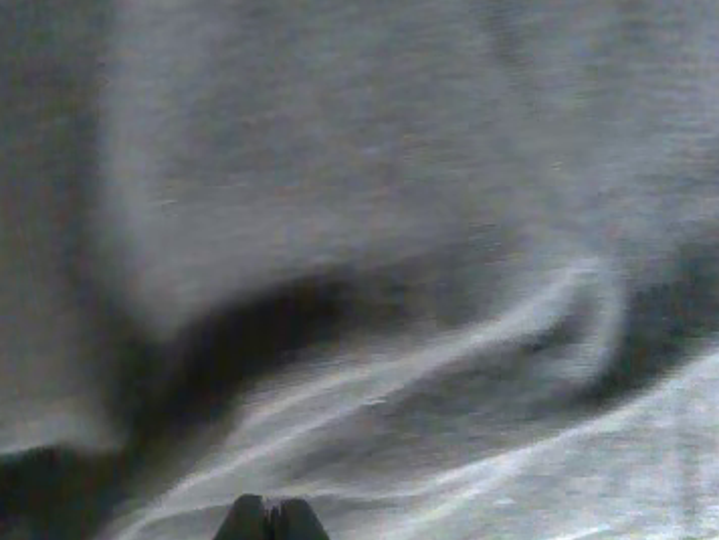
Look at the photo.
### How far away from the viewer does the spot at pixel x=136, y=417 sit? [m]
0.118m.

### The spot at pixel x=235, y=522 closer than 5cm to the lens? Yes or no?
No.

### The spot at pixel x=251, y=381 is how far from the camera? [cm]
11.1cm.

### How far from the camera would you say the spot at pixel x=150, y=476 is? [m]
0.122m.

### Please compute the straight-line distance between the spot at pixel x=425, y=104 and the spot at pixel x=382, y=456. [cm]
6.5cm.

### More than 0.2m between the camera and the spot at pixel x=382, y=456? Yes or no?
No.

